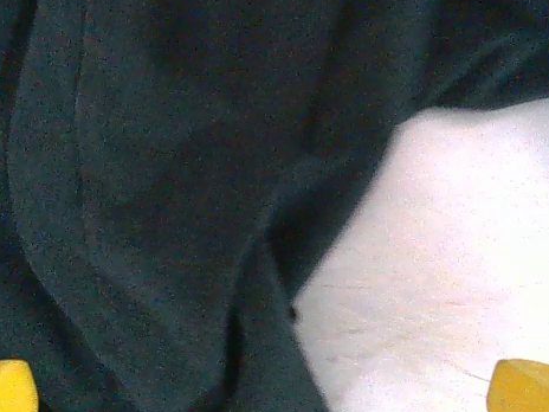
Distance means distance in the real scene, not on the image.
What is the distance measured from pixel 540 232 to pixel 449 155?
33 millimetres

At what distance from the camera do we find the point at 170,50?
0.141 meters

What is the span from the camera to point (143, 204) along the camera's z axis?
140 millimetres

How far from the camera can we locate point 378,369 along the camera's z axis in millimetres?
141

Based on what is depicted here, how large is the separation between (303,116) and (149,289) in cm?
6.8

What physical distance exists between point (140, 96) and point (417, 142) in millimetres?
85

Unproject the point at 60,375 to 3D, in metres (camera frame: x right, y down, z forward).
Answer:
(-0.073, 0.058, 0.154)

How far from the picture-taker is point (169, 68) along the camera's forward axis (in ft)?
0.462

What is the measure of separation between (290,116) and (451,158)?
4.9 cm

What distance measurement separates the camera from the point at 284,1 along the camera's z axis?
133mm

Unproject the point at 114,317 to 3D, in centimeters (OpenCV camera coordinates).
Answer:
(-5.0, 3.5, 14.2)

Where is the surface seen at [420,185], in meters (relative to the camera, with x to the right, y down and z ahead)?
(0.043, -0.006, 0.140)

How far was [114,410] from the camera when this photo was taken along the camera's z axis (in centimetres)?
15.0

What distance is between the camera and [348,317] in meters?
0.144

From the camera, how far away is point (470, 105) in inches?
5.27

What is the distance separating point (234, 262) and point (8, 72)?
0.109 metres

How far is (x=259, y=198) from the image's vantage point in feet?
0.439

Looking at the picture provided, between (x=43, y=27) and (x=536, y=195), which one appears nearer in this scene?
(x=536, y=195)

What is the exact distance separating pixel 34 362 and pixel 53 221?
0.050m

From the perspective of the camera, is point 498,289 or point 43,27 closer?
point 498,289
